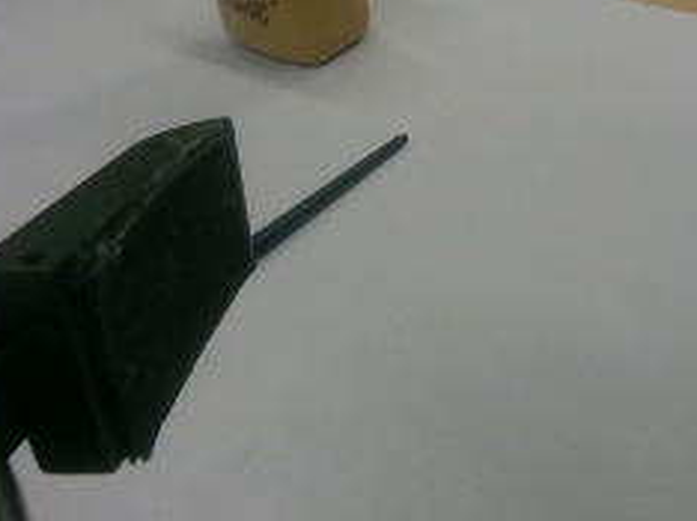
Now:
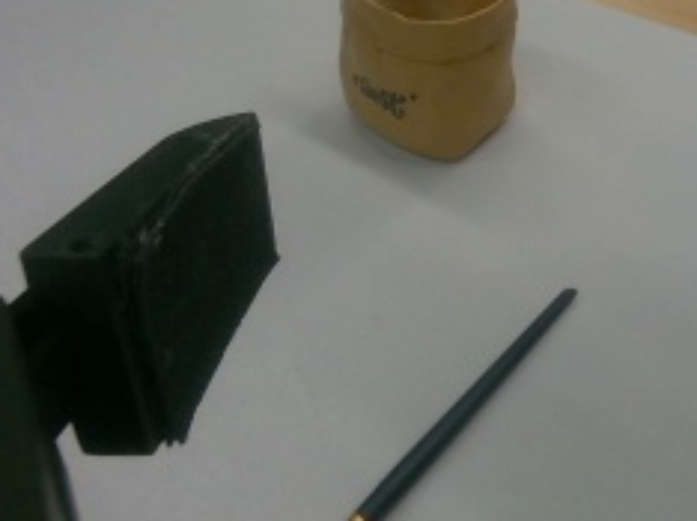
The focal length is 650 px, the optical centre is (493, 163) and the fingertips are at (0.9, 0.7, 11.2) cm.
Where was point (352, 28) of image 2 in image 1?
out of view
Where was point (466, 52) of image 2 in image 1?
out of view
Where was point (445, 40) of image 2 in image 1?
out of view
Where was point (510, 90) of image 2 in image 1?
[363, 5]
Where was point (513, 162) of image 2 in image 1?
[372, 66]
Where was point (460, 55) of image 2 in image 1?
out of view
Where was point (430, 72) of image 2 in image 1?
out of view
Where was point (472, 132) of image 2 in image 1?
[330, 39]
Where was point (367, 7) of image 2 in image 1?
out of view
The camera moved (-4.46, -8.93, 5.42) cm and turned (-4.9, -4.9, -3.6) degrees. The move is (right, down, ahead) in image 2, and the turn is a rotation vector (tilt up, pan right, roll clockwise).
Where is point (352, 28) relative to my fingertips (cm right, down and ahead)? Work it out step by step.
Same point in image 1: out of view, so can't triangulate
Estimated depth ≈ 28.1 cm
Right of the camera = (x - centre x) · depth / focal length = (352 - 493) · 28.1 / 650 = -6.1 cm
Down from the camera = (y - centre y) · depth / focal length = (28 - 163) · 28.1 / 650 = -5.8 cm
From the fingertips = (right, down, depth) - fingertips = (-6.1, -5.8, 28.1) - (0.9, 0.7, 11.2) = (-7.0, -6.5, 16.9) cm
Between the fingers? no
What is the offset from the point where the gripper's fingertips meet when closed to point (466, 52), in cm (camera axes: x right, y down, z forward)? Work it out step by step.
Same point in image 1: out of view, so can't triangulate
Estimated depth ≈ 26.8 cm
Right of the camera = (x - centre x) · depth / focal length = (466 - 493) · 26.8 / 650 = -1.1 cm
Down from the camera = (y - centre y) · depth / focal length = (52 - 163) · 26.8 / 650 = -4.6 cm
From the fingertips = (right, down, depth) - fingertips = (-1.1, -4.6, 26.8) - (0.9, 0.7, 11.2) = (-2.0, -5.3, 15.6) cm
Between the fingers? no
